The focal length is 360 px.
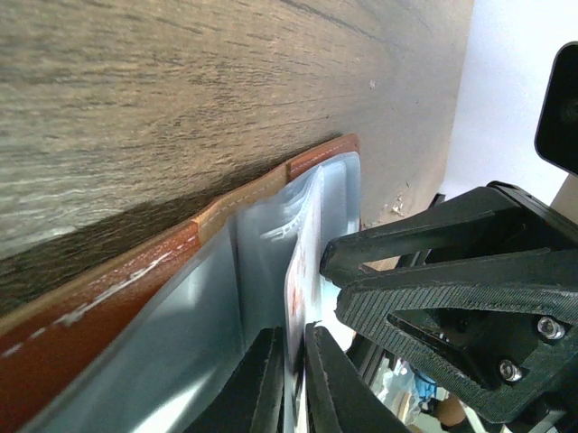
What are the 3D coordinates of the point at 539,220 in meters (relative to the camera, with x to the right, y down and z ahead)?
(0.092, 0.000, 0.130)

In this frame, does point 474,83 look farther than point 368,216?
Yes

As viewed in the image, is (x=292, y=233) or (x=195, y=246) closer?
(x=195, y=246)

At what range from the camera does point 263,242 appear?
0.088m

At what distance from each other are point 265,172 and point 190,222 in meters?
0.035

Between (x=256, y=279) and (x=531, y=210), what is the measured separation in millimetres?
111

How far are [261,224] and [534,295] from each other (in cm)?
7.9

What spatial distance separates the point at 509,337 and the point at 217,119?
11.5 centimetres

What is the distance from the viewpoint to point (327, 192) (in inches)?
5.00

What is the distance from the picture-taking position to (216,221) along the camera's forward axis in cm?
7.7

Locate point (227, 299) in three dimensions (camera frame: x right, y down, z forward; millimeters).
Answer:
(-16, 19, 85)

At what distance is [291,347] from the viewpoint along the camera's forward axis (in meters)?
0.087

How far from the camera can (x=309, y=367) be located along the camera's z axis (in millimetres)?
77

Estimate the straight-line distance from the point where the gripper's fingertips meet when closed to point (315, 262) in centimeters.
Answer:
3.2

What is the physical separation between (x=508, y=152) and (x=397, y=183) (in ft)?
1.474

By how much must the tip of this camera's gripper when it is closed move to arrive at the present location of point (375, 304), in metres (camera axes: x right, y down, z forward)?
(0.024, -0.009, 0.011)

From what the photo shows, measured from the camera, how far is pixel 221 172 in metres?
0.082

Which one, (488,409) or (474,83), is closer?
(488,409)

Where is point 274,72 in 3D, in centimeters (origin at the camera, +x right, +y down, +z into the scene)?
(-0.5, -3.9, 9.3)

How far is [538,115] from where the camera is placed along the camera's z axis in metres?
0.562

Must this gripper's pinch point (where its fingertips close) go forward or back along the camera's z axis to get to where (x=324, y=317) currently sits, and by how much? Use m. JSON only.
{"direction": "forward", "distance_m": 0.046}

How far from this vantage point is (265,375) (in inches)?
2.65

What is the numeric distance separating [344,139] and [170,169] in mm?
88

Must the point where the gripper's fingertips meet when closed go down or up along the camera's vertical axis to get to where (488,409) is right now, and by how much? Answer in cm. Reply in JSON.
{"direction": "down", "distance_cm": 3.2}

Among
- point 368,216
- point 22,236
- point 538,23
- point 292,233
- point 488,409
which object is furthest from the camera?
point 538,23

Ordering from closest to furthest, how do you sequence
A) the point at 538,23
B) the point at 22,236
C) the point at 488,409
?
the point at 22,236 < the point at 488,409 < the point at 538,23

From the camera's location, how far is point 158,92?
6.2 cm
